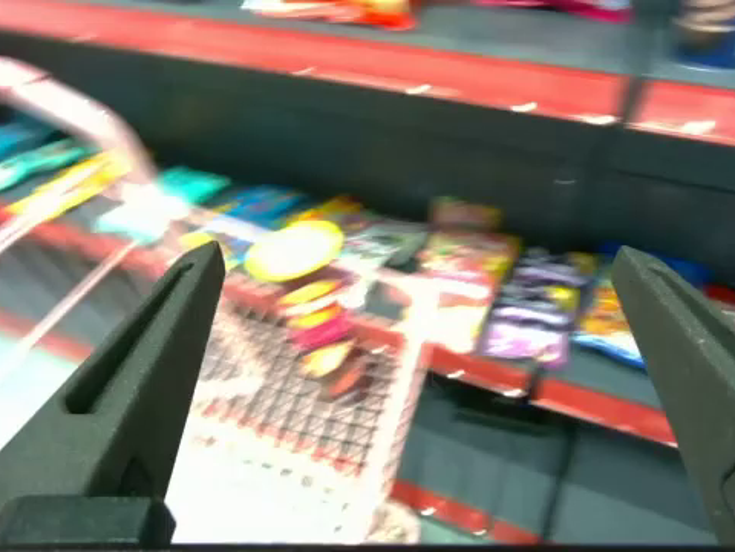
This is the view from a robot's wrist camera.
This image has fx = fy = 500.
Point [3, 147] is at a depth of 120.0 cm.
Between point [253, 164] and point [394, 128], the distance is 35.9 cm.
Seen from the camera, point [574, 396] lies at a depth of 67.5 cm.
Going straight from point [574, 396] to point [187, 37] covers 69.0 cm.
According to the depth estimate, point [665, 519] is 90.9 cm from the camera.
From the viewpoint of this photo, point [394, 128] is 87.8 cm away.
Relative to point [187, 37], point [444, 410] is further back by 46.6 cm.
